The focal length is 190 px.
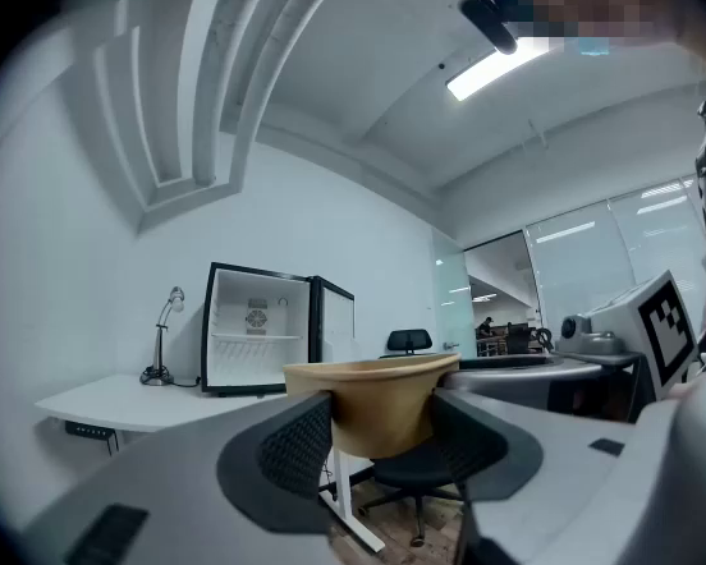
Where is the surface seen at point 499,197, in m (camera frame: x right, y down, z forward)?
(1.959, -1.222, 2.106)

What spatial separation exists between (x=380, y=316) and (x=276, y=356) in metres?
0.848

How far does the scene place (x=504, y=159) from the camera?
202.4 cm

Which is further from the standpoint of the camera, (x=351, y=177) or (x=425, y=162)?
(x=425, y=162)

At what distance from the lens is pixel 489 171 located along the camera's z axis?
222.2 centimetres

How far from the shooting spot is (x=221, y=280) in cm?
72.8

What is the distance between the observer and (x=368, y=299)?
4.819 feet

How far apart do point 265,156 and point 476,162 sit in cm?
270.3

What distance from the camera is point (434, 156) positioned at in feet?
7.536

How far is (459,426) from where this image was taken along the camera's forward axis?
0.056 metres

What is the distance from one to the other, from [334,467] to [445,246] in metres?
2.603

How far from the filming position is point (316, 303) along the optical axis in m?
0.806

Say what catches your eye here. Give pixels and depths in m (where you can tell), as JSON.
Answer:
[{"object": "container", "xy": [375, 402], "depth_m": 0.079}, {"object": "small lamp", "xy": [161, 345]}, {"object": "mini fridge", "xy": [257, 345], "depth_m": 0.851}]

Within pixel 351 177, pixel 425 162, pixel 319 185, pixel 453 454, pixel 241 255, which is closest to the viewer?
pixel 453 454

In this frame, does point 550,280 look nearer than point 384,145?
Yes

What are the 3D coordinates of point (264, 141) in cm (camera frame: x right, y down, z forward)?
(-73.9, -114.3, 134.7)

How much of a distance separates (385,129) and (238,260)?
7.275 ft

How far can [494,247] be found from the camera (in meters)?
2.559
